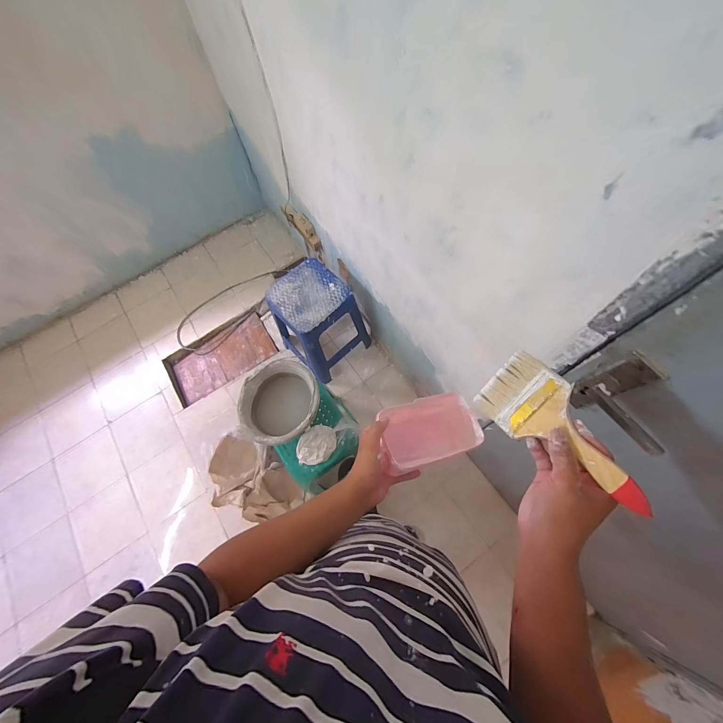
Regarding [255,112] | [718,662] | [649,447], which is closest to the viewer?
[649,447]

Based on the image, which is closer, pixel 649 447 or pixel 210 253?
pixel 649 447

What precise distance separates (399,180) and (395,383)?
42.04 inches

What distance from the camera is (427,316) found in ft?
3.289

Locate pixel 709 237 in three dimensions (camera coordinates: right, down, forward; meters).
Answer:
(0.349, -0.124, 0.315)

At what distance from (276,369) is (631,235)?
0.893 metres

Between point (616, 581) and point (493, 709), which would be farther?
point (616, 581)

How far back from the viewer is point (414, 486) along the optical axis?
1419 millimetres

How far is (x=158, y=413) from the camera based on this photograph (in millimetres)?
1631

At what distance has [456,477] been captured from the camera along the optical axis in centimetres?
141.2

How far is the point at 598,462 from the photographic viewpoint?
33.4 cm

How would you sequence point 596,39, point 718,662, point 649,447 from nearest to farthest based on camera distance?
point 596,39 → point 649,447 → point 718,662

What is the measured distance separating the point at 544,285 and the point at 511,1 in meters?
0.356

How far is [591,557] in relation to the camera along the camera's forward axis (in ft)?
3.538

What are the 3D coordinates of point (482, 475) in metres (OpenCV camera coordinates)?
(0.534, 0.500, 1.382)

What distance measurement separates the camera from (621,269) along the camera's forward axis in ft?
1.331

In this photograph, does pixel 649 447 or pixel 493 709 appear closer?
pixel 493 709

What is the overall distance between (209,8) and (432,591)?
1.824 meters

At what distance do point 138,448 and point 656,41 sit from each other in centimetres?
200.3

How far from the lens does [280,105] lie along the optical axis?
103.6cm

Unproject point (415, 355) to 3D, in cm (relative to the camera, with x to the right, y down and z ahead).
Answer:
(22.2, -2.4, 128.4)

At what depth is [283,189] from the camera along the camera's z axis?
5.024ft

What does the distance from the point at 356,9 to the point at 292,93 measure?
492 mm
